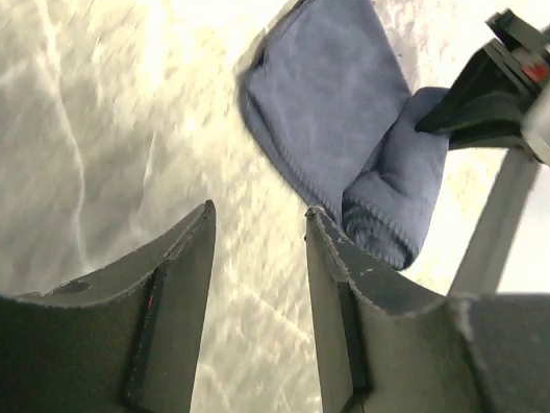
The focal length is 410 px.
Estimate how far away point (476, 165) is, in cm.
48.2
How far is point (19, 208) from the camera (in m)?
0.15
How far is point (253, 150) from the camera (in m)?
0.24
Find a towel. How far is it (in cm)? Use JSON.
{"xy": [332, 112], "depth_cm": 27.9}
